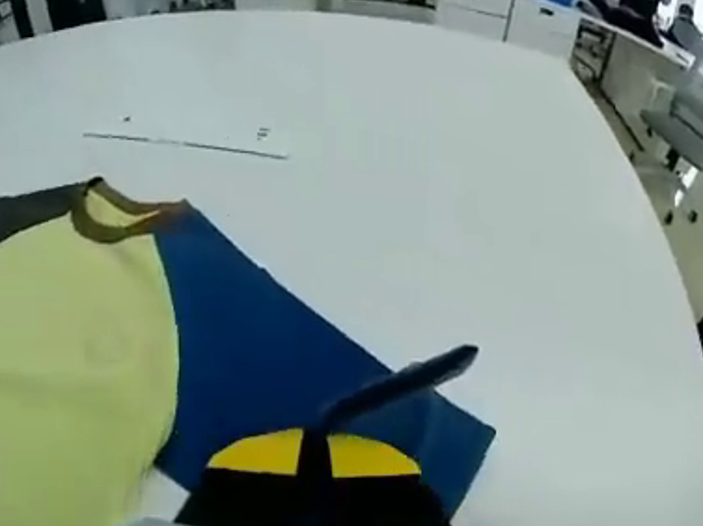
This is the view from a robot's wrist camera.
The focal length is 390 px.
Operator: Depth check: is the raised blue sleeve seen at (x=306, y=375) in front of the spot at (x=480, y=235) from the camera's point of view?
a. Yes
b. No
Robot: a. Yes
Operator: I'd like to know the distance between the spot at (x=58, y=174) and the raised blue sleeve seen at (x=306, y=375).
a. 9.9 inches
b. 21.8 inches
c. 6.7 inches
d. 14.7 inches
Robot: d. 14.7 inches
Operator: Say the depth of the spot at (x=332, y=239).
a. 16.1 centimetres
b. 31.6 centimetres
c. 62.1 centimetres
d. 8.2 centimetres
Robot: b. 31.6 centimetres
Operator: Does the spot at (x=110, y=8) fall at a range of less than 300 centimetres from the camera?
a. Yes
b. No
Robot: a. Yes
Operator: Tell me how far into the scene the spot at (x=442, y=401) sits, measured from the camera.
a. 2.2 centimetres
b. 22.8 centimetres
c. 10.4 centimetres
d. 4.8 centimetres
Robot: b. 22.8 centimetres
